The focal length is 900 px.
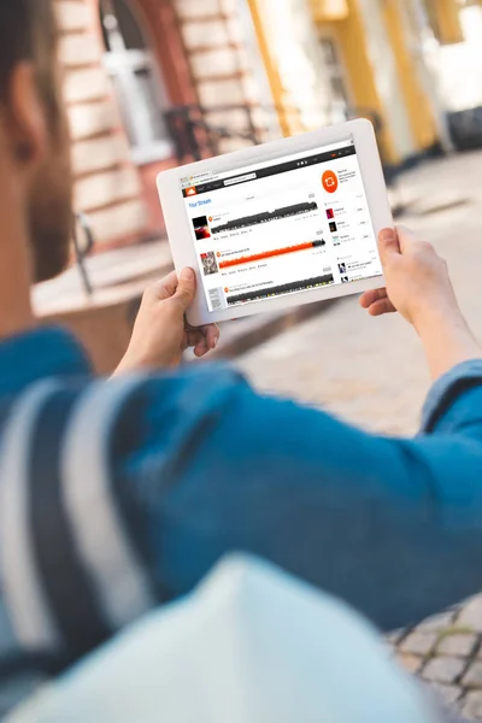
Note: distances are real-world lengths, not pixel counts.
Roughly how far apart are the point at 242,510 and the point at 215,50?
30.3ft

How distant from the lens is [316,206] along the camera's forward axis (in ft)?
3.85

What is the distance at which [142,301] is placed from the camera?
3.65ft

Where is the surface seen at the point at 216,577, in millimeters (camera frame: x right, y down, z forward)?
(-12, 107, 449)

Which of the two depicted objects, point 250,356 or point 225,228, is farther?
point 250,356

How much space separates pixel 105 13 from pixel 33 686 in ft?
28.9

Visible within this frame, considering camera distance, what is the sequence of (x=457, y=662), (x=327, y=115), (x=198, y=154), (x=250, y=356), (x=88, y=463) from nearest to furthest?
(x=88, y=463)
(x=457, y=662)
(x=250, y=356)
(x=198, y=154)
(x=327, y=115)

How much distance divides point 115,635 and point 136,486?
77mm

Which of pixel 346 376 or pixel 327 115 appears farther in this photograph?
pixel 327 115

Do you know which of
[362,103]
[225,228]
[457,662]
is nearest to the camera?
[225,228]

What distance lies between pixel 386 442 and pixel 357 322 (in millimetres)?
4638

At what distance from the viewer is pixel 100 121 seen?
7.48 meters

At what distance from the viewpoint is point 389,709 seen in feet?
1.40

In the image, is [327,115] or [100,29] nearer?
[100,29]

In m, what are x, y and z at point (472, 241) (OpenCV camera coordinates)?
(1.62, -0.84, 6.30)

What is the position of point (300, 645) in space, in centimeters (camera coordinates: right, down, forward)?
(3, 13, 43)

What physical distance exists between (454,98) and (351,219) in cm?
1470

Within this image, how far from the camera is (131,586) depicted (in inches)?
17.7

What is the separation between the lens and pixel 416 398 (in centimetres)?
332

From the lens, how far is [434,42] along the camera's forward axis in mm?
14977

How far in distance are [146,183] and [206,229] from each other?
7256 mm

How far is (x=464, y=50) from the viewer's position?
15086mm

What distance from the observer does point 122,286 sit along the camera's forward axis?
477cm
